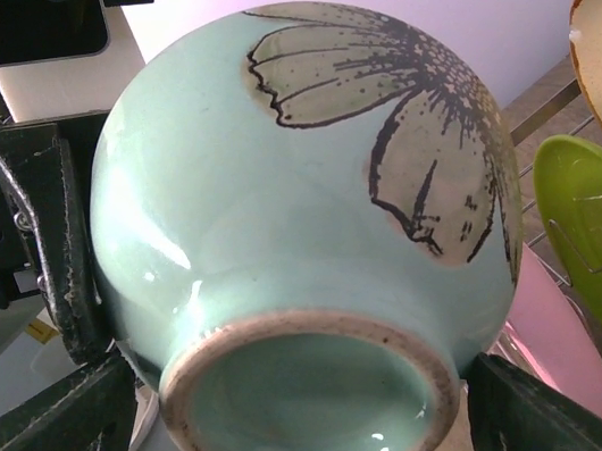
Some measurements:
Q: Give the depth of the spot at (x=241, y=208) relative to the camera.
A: 7.4 cm
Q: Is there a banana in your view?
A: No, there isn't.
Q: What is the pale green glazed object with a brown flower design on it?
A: It is an upside-down ceramic bowl.
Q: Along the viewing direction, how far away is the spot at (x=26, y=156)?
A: 11.9 cm
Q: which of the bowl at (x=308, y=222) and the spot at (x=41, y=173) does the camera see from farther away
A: the spot at (x=41, y=173)
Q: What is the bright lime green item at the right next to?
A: It is next to a pink item in a wire rack.
